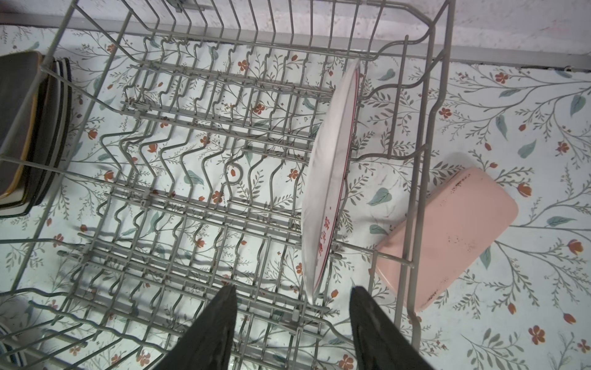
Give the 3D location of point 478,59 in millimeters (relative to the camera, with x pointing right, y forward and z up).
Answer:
(273, 304, 165)

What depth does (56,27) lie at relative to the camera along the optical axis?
377 mm

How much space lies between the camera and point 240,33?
12.94 inches

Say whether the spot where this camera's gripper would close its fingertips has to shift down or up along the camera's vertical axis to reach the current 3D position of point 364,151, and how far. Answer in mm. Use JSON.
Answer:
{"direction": "up", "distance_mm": 86}

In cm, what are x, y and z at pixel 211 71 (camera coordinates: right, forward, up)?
(-12.6, 32.0, 15.6)

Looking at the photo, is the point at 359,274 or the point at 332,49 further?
the point at 332,49

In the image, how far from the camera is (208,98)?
312mm

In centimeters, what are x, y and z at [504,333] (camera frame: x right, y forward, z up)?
(23.2, 22.6, -15.8)

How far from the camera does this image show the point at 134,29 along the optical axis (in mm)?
357

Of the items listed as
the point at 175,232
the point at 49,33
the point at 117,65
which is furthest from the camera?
the point at 49,33

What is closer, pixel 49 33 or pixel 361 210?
pixel 361 210

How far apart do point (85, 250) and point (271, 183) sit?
272 millimetres

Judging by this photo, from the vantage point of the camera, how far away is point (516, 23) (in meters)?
0.288

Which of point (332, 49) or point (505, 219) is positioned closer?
point (505, 219)

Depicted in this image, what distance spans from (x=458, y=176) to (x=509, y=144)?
4.08 inches

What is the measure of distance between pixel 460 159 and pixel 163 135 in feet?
1.354

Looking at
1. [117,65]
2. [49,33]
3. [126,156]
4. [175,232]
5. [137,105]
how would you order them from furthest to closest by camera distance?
1. [49,33]
2. [117,65]
3. [137,105]
4. [126,156]
5. [175,232]

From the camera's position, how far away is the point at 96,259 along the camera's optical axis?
281mm

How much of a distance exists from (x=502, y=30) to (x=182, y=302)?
1.841 feet

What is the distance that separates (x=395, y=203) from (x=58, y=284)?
45.7 cm

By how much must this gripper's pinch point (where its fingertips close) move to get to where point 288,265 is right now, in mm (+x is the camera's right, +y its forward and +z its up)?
(-5, 163, -49)

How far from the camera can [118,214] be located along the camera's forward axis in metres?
0.290

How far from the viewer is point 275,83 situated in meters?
0.303

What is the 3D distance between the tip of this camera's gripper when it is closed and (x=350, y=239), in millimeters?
178

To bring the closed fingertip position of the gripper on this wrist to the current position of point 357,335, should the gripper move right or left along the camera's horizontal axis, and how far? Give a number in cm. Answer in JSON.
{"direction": "right", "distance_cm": 2.7}

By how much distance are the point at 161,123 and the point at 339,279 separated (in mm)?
323

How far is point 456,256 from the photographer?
21.6 centimetres
